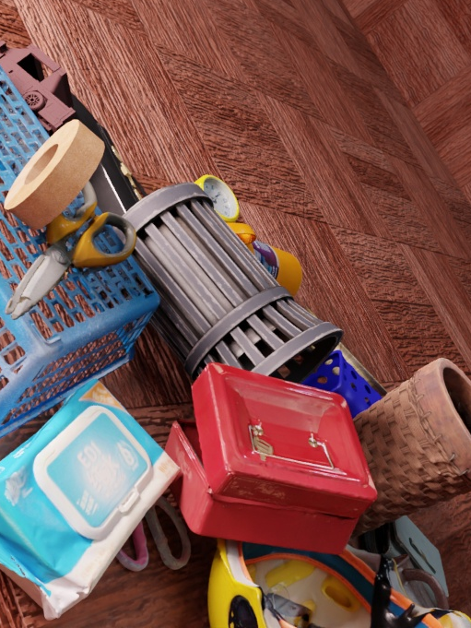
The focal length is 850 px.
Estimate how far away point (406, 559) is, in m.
1.022
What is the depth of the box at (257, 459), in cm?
75.2
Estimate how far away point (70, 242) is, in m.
0.711
